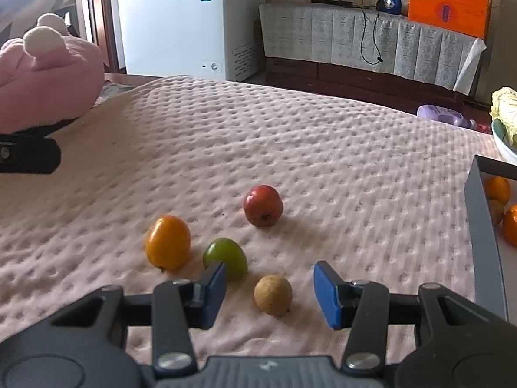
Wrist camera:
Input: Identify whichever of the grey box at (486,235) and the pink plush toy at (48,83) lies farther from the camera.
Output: the pink plush toy
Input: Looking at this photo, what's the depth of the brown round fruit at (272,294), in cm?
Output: 18.3cm
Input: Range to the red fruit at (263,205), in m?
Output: 0.242m
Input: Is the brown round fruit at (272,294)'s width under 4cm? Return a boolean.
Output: true
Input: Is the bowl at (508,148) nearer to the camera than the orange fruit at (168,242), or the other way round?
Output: the orange fruit
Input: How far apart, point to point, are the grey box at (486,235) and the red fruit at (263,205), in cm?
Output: 17.1cm
